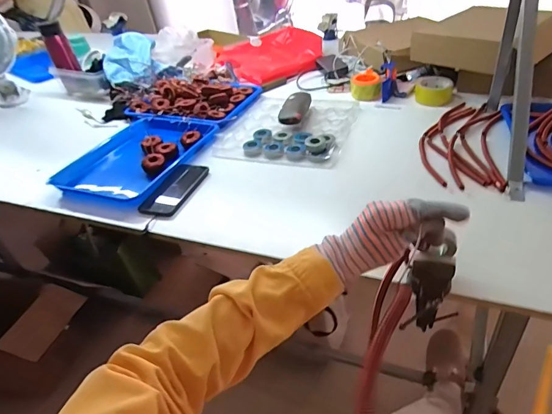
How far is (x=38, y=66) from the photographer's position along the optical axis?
172.1cm

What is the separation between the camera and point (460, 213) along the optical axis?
1.165ft

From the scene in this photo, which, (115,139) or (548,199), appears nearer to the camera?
(548,199)

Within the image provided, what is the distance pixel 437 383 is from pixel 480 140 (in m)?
0.589

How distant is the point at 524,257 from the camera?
0.583m

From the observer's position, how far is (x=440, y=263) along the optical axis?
455 millimetres

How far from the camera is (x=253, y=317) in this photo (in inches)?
14.23

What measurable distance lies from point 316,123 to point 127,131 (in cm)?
49.3

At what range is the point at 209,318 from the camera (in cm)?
35.6

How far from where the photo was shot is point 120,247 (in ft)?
4.924

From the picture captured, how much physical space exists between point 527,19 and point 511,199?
1.086ft

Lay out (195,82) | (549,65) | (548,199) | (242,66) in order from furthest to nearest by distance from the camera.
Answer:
(242,66)
(195,82)
(549,65)
(548,199)

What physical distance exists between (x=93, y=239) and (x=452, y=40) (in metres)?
1.351

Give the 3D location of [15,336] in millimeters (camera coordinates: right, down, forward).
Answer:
(-741, 374, 1220)

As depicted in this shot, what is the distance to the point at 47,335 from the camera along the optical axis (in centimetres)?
125.1

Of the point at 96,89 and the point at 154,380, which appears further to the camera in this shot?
the point at 96,89

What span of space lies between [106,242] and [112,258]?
63mm

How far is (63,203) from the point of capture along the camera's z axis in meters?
0.897

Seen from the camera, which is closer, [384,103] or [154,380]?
[154,380]

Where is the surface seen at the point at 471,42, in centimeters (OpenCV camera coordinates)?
(56.0, -47.0, 103.5)

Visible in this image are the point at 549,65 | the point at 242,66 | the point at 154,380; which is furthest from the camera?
the point at 242,66

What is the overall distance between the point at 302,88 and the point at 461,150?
0.575m

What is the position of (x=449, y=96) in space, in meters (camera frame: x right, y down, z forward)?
(0.459, -0.290, 0.964)
